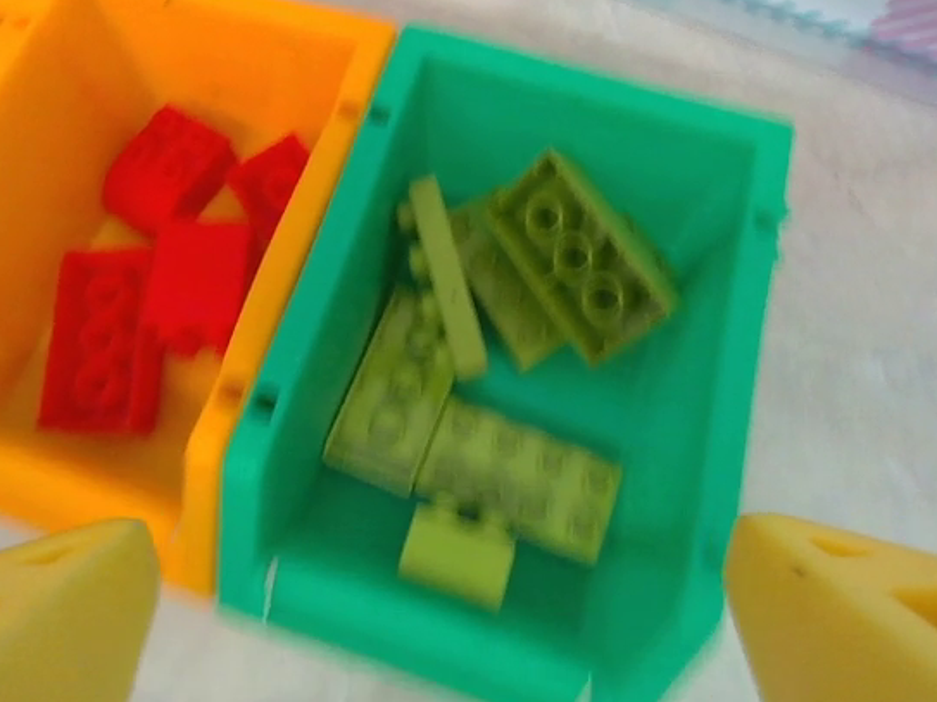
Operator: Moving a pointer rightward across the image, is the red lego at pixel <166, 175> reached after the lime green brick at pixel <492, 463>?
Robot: no
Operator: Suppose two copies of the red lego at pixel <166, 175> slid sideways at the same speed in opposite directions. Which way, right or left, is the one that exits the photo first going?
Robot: left
